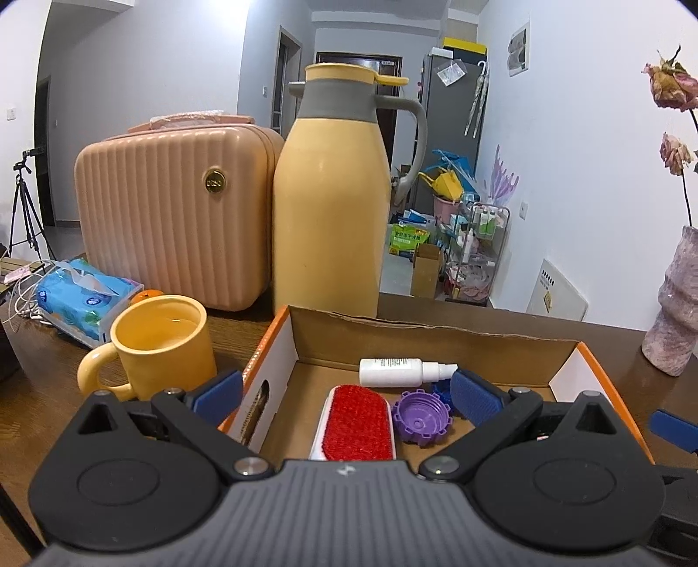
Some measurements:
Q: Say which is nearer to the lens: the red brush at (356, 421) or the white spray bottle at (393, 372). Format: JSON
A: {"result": "red brush"}
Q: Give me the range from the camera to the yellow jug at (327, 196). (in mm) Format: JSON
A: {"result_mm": 323}
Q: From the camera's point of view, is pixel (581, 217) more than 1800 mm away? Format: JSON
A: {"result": false}
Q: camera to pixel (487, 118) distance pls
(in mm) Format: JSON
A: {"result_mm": 2220}
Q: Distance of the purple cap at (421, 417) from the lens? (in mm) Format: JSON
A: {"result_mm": 263}
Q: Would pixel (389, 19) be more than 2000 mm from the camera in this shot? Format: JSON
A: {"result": true}
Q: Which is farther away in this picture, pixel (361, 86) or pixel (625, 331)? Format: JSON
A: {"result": "pixel (625, 331)"}
